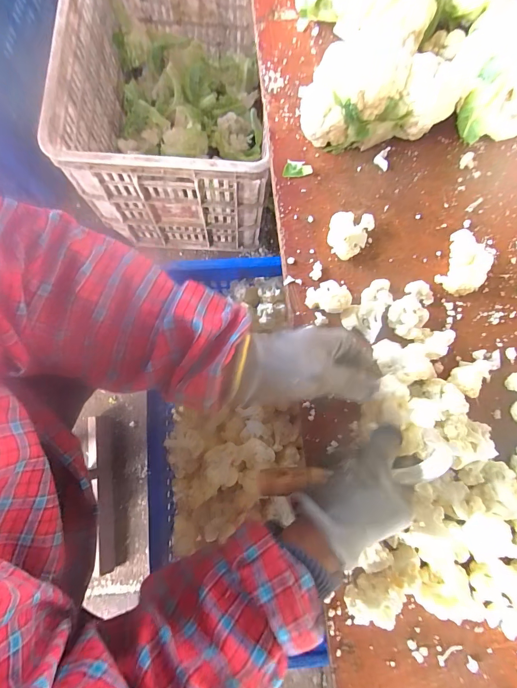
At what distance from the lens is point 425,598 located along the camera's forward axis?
342 mm

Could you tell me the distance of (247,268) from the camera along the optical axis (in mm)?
509

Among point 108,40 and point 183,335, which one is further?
point 108,40

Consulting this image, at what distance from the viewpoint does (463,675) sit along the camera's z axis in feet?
1.140

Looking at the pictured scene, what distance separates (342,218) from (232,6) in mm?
700

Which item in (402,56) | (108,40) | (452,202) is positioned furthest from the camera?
(108,40)

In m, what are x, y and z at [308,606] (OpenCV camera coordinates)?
(0.035, 0.182, 0.241)

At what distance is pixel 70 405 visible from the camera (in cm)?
45.0

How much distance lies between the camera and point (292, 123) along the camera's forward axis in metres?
0.467

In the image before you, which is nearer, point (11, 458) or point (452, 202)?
point (11, 458)

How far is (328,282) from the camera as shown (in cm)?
41.3

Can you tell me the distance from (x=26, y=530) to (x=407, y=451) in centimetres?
32.3

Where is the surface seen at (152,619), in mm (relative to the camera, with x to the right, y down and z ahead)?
(-75, 197, 250)

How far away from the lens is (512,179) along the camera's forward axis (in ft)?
1.508

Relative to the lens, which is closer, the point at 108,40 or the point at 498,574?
the point at 498,574

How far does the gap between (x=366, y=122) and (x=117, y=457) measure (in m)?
0.721

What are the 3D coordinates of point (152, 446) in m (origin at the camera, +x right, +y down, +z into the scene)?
(-0.161, 0.157, 0.534)

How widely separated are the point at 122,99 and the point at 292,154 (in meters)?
0.573

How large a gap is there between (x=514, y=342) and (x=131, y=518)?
0.729 m

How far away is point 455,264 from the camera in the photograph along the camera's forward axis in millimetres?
407

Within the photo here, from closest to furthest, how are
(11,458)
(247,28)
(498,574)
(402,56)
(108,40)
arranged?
1. (11,458)
2. (498,574)
3. (402,56)
4. (108,40)
5. (247,28)

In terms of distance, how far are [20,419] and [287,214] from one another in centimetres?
35.3

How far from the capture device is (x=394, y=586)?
0.331 meters
